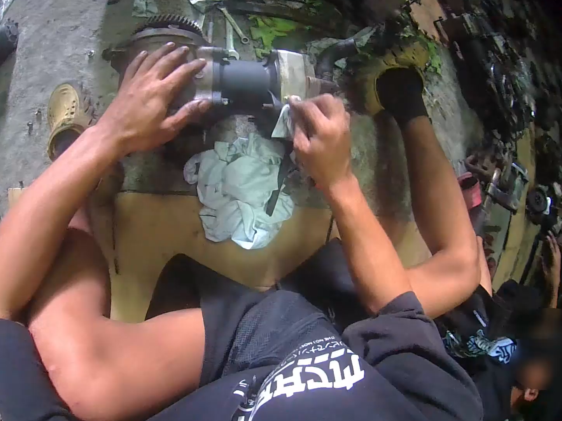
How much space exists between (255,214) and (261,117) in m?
0.185

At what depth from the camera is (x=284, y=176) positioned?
18.61 inches

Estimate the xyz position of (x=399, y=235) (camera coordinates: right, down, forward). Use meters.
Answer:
(0.338, 0.065, 0.616)

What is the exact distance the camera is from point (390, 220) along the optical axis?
1.934 ft

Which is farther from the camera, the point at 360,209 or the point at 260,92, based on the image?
the point at 260,92

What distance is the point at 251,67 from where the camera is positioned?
0.343m

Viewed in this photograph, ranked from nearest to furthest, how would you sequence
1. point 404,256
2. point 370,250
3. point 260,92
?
point 370,250, point 260,92, point 404,256

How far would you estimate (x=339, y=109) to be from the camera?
1.007 feet

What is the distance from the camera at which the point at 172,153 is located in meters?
0.428

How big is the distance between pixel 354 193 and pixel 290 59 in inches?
9.03

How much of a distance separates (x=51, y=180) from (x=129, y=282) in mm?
392

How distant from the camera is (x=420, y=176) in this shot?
404 millimetres

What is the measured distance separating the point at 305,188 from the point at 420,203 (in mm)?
243

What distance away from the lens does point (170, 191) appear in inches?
17.30

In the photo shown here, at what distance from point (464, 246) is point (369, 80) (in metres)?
0.364

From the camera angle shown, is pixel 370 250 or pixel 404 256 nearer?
pixel 370 250

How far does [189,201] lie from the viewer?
0.454 meters

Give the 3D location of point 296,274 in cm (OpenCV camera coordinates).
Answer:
(3.7, 13.9, 51.4)

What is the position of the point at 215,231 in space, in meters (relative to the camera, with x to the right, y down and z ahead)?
(-0.129, 0.042, 0.458)

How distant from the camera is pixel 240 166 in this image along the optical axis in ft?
1.414

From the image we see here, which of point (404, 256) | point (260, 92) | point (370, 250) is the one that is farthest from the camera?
point (404, 256)

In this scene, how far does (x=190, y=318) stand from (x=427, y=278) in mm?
414

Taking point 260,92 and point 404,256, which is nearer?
point 260,92
